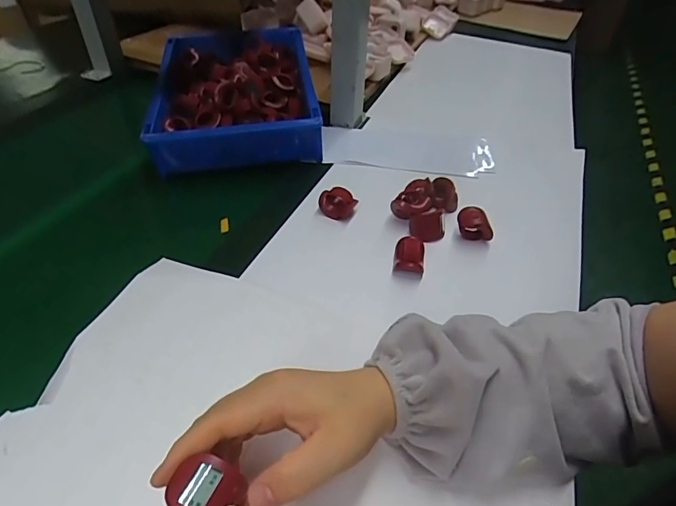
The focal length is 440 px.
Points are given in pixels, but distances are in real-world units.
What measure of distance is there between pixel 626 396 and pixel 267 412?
0.23 m

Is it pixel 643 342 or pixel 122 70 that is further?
pixel 122 70

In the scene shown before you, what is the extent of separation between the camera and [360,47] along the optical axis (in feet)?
1.98

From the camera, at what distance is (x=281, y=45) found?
0.73 metres

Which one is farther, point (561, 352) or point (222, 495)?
point (561, 352)

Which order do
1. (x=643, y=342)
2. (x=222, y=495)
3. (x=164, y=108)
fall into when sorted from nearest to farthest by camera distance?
(x=222, y=495)
(x=643, y=342)
(x=164, y=108)

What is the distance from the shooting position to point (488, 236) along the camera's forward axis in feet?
1.52

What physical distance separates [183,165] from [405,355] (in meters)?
0.40

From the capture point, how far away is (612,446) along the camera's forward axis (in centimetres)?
28.9

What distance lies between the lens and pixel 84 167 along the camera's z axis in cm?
101.1

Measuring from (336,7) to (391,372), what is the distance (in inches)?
18.52

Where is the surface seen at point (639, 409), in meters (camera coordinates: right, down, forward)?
(0.194, 0.101, 0.279)

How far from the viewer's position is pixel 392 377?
280mm

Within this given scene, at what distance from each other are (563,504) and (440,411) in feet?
0.39

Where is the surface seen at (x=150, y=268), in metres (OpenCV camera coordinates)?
(-0.176, 0.015, 0.420)

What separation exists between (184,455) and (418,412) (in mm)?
136

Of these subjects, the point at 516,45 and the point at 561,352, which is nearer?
the point at 561,352

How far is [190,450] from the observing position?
233 mm

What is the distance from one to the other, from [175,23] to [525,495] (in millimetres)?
1074

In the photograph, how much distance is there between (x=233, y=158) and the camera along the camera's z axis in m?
0.56

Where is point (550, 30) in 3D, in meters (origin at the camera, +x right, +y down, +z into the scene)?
(0.550, -0.575, 1.140)

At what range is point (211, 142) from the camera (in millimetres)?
535

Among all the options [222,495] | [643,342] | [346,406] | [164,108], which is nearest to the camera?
[222,495]
